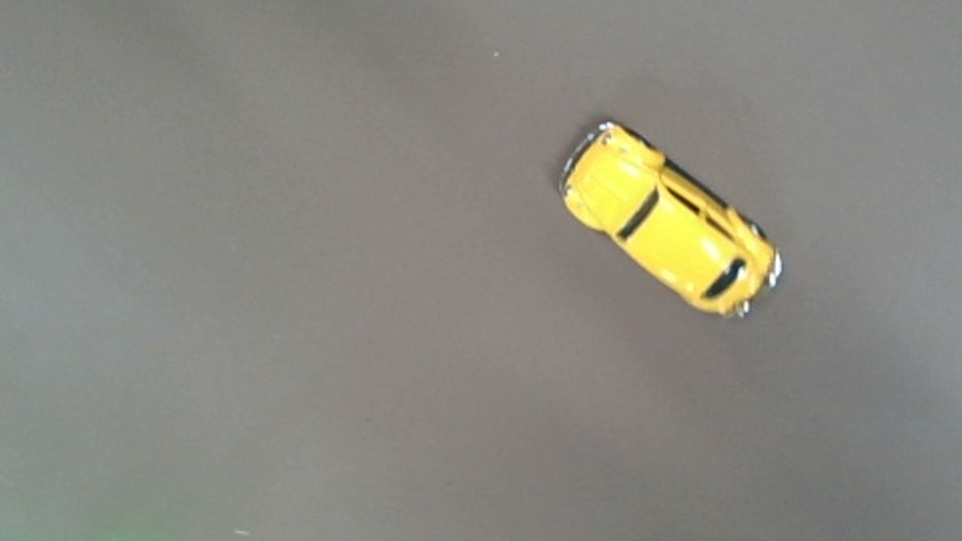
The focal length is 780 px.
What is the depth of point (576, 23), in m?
0.359
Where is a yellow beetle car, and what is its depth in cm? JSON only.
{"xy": [620, 183], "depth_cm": 35.4}
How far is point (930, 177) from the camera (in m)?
0.347
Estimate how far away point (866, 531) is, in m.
0.414
